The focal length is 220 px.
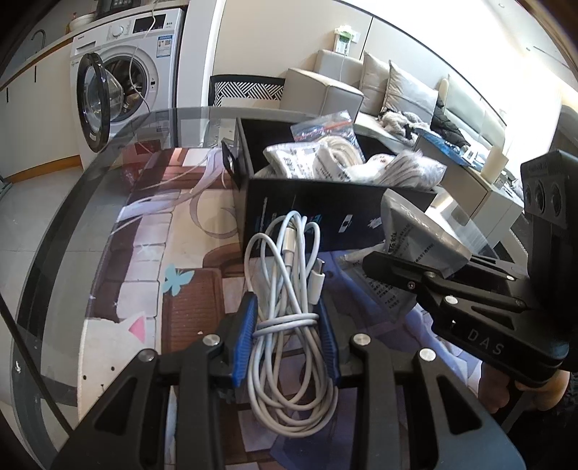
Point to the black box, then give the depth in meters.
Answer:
(311, 206), 0.149 meters

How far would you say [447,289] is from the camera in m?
0.09

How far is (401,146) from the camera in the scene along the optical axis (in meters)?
0.99

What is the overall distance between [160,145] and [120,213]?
0.16 metres

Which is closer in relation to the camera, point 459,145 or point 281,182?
point 281,182

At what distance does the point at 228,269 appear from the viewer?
165 millimetres

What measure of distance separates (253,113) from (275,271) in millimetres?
501

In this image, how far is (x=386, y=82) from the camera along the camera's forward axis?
110.4cm

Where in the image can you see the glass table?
(54,253)

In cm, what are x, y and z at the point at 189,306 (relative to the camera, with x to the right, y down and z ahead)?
(-6.8, 4.5, 13.7)

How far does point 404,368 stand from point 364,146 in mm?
250

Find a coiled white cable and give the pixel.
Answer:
(285, 307)

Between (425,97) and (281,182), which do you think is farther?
(425,97)

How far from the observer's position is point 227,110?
0.47 m

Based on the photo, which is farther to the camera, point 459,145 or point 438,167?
point 459,145

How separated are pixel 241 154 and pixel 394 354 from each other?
0.506 ft

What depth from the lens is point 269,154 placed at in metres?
0.20

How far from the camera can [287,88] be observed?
4.051 feet

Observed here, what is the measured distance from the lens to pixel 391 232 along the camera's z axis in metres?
0.14

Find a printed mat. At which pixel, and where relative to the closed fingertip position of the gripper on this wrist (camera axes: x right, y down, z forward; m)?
(145, 231), offset (-0.128, -0.042, 0.039)

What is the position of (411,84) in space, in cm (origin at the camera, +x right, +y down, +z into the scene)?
(81.2, -102.6, 101.8)
